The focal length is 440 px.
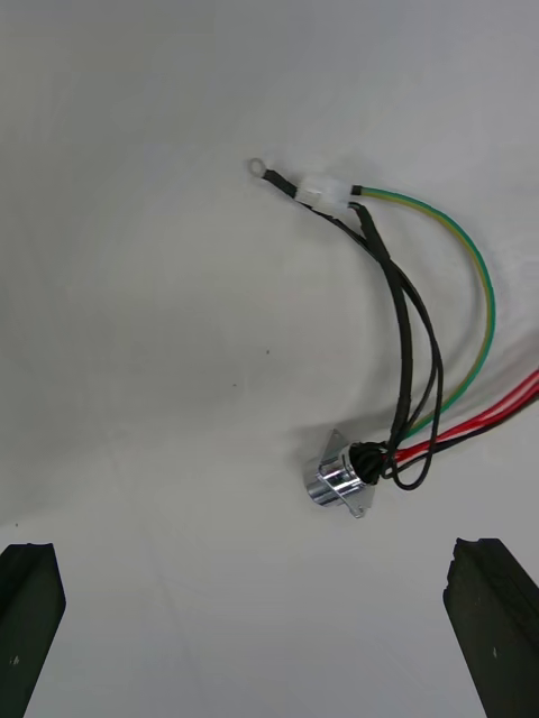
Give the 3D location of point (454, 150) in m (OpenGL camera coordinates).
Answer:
(0.082, 0.090, -0.190)

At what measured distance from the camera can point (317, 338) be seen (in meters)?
0.222

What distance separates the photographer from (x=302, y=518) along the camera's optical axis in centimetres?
24.6

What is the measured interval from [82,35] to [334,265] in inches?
6.65

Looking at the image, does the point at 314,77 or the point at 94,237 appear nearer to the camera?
the point at 314,77

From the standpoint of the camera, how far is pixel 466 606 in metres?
0.095

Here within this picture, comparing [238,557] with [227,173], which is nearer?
[227,173]

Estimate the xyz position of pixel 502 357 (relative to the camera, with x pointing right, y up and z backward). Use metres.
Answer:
(0.110, 0.000, -0.204)

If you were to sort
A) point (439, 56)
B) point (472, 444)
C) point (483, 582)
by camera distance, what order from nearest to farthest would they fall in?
point (483, 582) → point (439, 56) → point (472, 444)

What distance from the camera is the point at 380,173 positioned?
7.83 inches

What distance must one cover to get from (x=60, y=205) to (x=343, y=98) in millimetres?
156

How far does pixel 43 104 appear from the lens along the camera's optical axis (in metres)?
0.228

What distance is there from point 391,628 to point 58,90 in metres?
0.343

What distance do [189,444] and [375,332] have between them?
121 millimetres

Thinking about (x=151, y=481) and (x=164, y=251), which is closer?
(x=164, y=251)

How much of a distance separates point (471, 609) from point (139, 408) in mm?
200

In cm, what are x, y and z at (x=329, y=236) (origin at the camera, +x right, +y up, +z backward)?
(3.0, 5.8, -21.0)

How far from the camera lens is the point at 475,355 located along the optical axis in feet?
0.677

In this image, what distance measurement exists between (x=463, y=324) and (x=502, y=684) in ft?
0.499

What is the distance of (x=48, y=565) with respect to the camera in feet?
0.319

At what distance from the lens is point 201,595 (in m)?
0.272

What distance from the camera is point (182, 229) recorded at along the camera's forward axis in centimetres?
22.6

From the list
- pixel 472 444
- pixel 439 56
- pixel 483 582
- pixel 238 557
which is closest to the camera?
pixel 483 582
